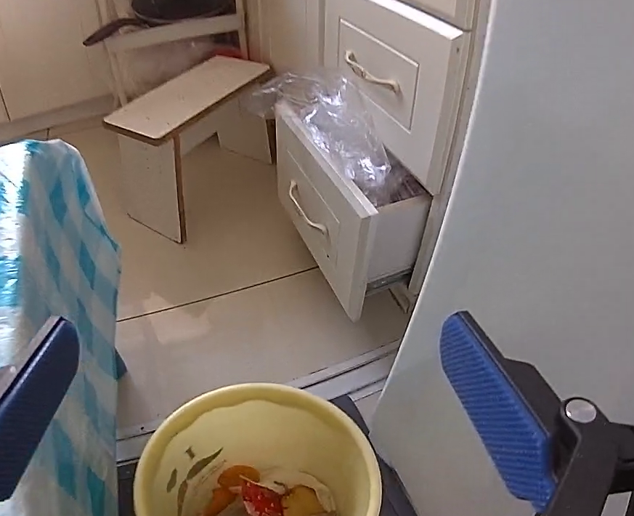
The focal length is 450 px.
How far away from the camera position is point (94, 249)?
606 millimetres

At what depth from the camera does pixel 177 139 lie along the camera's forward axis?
77.0cm

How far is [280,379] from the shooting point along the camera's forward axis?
72.0 cm

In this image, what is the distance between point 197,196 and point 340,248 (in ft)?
1.643

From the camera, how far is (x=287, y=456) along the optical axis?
51.6 centimetres

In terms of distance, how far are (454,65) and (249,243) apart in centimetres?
58.8

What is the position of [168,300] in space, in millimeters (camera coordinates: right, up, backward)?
(-277, -85, -812)

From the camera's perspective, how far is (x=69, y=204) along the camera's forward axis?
0.524 m

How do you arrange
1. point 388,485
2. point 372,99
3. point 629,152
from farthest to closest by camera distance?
1. point 372,99
2. point 388,485
3. point 629,152

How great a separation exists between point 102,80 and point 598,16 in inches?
53.80

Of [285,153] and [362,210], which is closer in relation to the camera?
[362,210]

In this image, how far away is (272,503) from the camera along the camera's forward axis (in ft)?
1.644

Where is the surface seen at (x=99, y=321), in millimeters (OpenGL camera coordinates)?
(-292, -94, -557)

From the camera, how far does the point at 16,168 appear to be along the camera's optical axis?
37.8 centimetres

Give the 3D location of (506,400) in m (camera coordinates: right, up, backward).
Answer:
(0.041, -0.032, -0.088)

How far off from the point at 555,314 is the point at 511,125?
0.113 metres

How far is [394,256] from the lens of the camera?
0.660 metres

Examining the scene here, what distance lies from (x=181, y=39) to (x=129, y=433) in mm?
924

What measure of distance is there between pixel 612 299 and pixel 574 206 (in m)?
0.054

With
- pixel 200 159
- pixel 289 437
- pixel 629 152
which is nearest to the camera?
pixel 629 152

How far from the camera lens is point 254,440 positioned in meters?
0.493

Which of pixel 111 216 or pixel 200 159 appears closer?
pixel 111 216

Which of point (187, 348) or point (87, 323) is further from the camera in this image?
point (187, 348)
